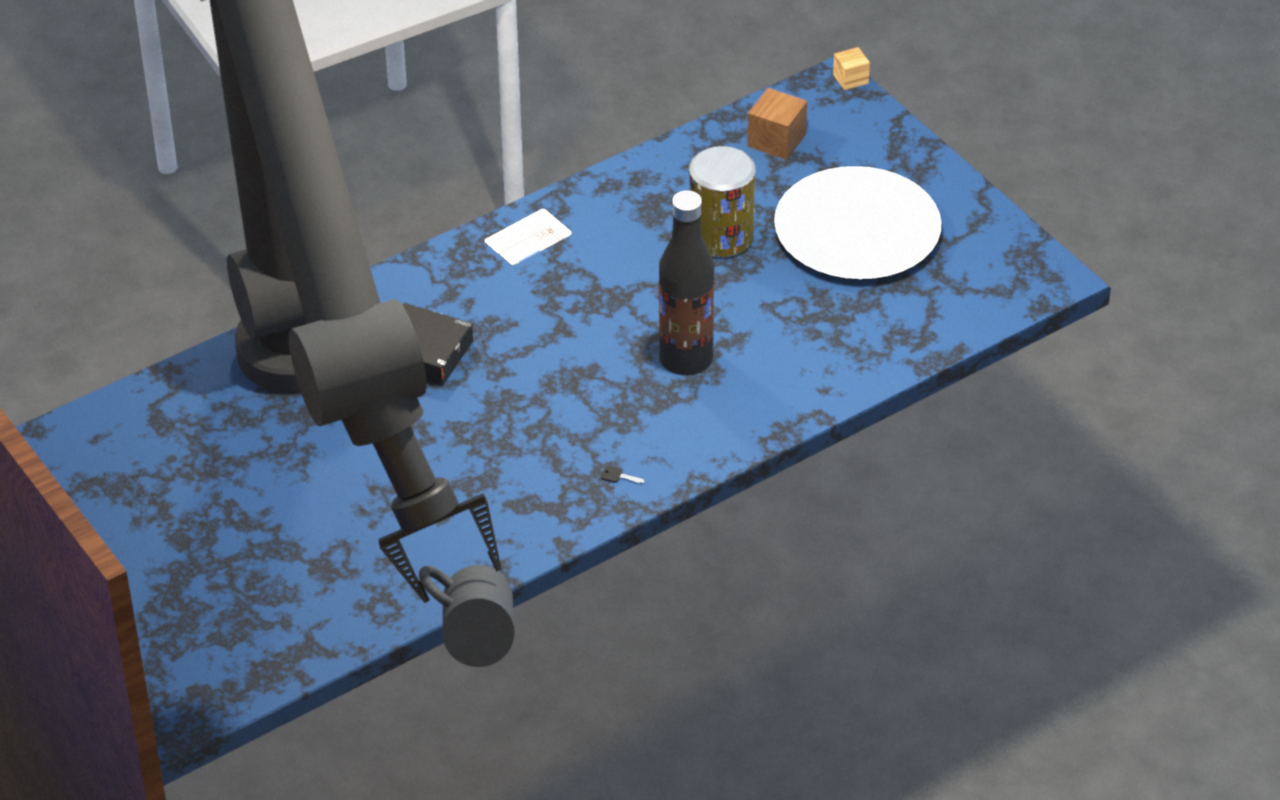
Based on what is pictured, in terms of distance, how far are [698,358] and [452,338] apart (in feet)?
0.891

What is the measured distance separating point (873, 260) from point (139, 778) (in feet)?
3.470

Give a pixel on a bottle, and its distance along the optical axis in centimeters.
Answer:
(686, 292), 357.9 centimeters

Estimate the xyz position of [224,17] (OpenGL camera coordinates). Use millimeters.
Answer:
(-409, 377, -3287)

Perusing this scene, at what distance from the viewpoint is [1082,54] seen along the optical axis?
5109mm

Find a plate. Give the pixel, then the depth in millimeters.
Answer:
(857, 222), 3837 millimeters

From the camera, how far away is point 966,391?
4.599 metres

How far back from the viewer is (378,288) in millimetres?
3769

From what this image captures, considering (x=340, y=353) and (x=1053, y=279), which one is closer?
(x=340, y=353)

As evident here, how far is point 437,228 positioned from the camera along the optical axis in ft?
15.877

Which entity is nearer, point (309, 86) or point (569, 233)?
point (309, 86)

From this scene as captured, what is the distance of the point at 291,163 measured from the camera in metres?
3.196

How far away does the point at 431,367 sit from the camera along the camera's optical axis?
3.645m

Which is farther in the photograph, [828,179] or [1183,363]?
[1183,363]

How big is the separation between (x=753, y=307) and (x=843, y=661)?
2.256ft

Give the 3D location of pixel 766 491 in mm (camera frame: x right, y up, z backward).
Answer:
(169, -122, -4468)

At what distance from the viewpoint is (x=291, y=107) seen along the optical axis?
3.220 m

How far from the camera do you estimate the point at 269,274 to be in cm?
356.7

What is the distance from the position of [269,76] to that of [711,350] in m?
0.668
